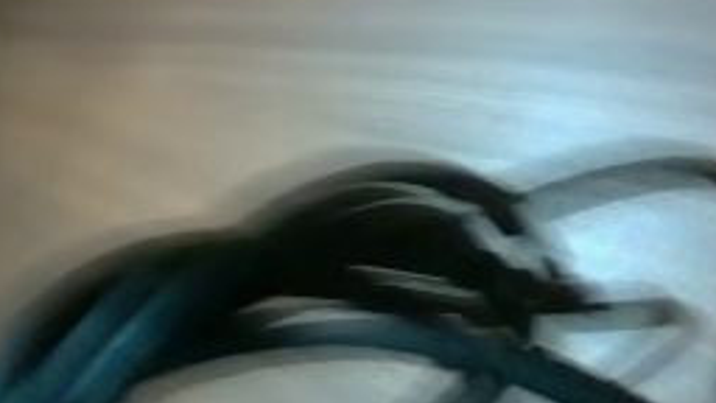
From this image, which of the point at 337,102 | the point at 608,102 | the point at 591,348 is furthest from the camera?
the point at 337,102

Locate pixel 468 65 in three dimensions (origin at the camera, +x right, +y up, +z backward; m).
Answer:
(0.050, 0.060, -0.415)

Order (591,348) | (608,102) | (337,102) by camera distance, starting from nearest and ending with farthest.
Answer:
(591,348) < (608,102) < (337,102)

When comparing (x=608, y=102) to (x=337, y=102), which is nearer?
(x=608, y=102)

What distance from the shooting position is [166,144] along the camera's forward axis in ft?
1.857

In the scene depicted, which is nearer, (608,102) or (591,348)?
(591,348)

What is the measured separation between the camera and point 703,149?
324mm

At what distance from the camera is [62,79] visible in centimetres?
69.1

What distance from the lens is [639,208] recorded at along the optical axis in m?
0.333

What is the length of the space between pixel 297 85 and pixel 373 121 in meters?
0.067

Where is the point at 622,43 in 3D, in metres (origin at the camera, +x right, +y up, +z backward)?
(0.104, 0.061, -0.363)

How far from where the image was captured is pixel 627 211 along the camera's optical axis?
33.6cm

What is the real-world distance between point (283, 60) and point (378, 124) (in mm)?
95

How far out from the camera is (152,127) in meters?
0.582

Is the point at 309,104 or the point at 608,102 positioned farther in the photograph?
the point at 309,104

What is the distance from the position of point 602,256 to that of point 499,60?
109 mm

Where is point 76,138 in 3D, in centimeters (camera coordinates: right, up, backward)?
(-19.8, 4.3, -64.9)

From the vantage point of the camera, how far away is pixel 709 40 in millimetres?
337

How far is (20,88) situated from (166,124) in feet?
0.750

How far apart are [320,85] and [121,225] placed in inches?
6.83

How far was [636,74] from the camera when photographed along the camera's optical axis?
35.4 cm

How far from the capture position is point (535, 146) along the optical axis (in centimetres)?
37.4

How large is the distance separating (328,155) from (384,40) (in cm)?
6.3
